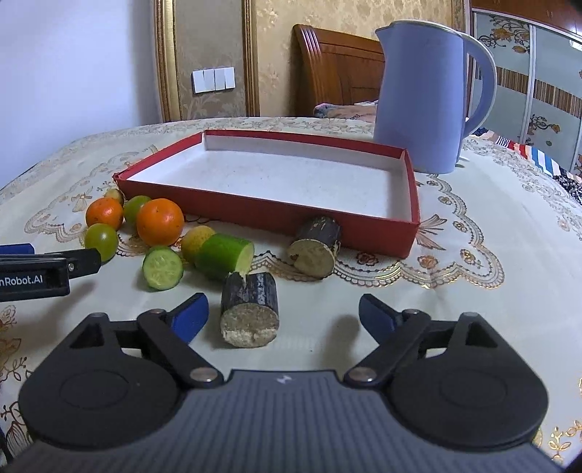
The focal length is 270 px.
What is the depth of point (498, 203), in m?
0.285
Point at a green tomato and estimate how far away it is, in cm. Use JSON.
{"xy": [100, 237], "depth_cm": 19.6}
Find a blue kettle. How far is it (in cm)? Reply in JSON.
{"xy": [421, 109], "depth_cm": 32.5}
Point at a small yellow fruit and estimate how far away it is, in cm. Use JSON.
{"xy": [195, 237], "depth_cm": 19.6}
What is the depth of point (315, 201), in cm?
27.7
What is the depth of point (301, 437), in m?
0.039
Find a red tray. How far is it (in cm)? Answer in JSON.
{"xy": [271, 181], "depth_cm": 31.9}
